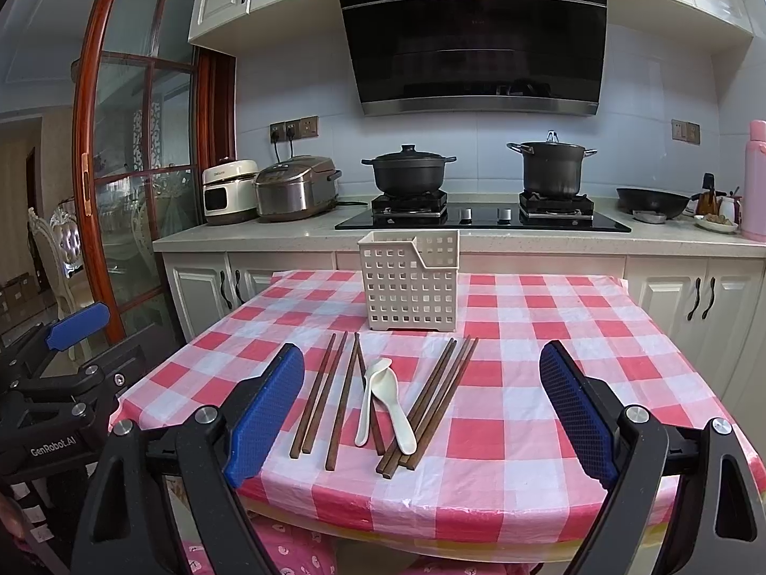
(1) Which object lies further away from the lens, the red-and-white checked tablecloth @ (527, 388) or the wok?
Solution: the wok
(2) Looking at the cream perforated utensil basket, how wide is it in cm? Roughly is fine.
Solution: 14 centimeters
